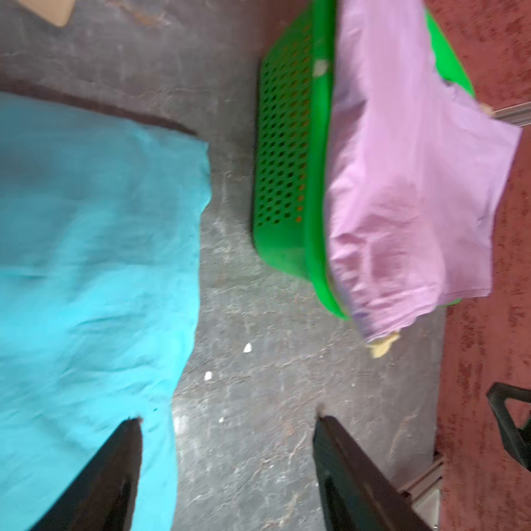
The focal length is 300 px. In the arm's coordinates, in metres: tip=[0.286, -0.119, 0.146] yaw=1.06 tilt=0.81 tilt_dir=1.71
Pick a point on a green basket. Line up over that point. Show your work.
Green basket: at (294, 98)
Spot straight below the gripper: (116, 353)
Error right in the picture ≈ 0.123 m
Error up in the picture ≈ 0.164 m
Picture right, in the arm's axes = (cos(yaw), sin(yaw)) = (cos(1.06), sin(1.06)) = (0.489, 0.872)
Picture up, in the arm's axes = (-sin(yaw), cos(yaw)) = (-0.872, 0.489)
Move = error right × picture right + error up × picture up = 0.123 × (0.489, 0.872) + 0.164 × (-0.872, 0.489) = (-0.083, 0.187) m
Target = tip + move = (0.286, -0.119) + (-0.083, 0.187) = (0.203, 0.068) m
Length of the move = √((-0.083)² + 0.187²) = 0.205 m
Lined up before the move (within 0.02 m)? 0.205 ≥ 0.02, so no
